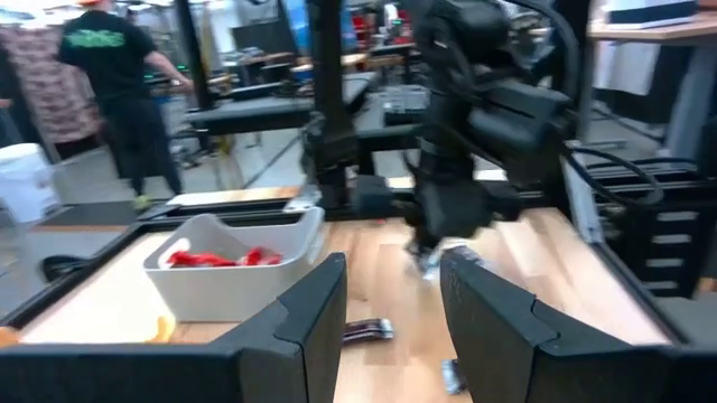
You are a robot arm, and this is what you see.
true distance the spot at pixel (357, 85) to the spot at pixel (659, 82) (cm) = 309.9
true distance the spot at pixel (42, 100) to the spot at pixel (238, 256) (cm) = 528.5
true distance the spot at pixel (551, 58) to the spot at pixel (372, 274) (cm) = 38.4
farther target (the spot at pixel (659, 82), the spot at pixel (42, 100)) = spot at pixel (42, 100)
farther from lens, the spot at pixel (419, 187) or the spot at pixel (357, 85) = spot at pixel (357, 85)
